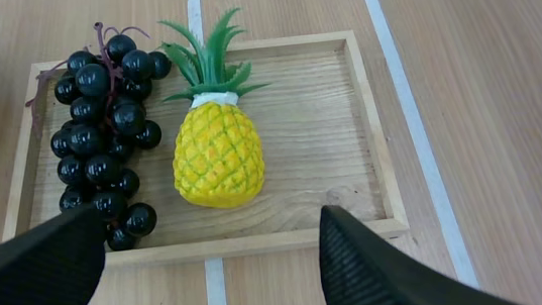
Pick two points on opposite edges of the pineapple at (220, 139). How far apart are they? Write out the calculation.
Physical span ≈ 11.3 cm
Endpoints: (211, 35), (227, 207)
Apparent span = √((227 − 211)² + (207 − 35)²) = 173 px
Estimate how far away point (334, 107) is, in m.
0.306
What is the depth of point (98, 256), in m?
0.114
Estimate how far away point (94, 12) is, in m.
0.365
